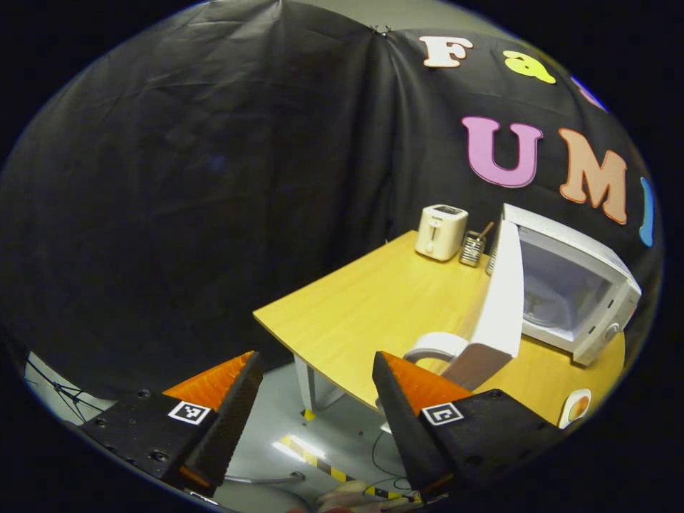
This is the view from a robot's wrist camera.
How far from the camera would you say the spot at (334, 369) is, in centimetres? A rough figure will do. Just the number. 32
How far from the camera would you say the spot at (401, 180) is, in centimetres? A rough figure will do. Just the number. 91
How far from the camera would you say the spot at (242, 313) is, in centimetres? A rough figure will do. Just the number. 63
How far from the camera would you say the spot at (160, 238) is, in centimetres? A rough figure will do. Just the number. 40
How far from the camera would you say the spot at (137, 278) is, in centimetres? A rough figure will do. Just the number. 39
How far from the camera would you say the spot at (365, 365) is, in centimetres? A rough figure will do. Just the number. 33
